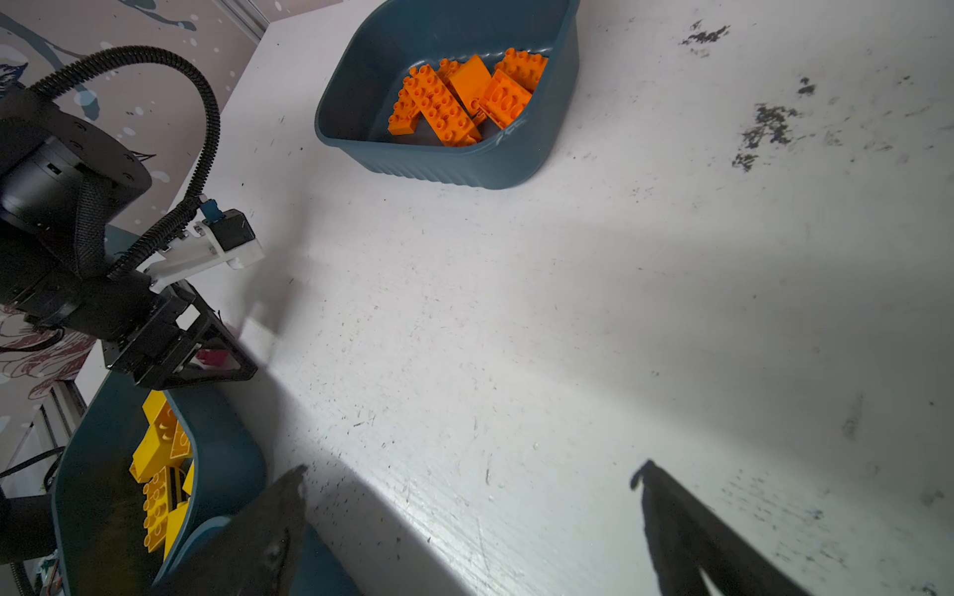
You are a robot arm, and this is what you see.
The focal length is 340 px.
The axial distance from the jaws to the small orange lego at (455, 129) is 270 mm.
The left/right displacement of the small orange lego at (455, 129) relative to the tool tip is 15 mm left.
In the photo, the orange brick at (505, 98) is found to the right of the gripper.
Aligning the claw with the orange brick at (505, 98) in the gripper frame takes 28 mm right and 97 mm up.
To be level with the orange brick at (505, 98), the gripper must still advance 254 mm.
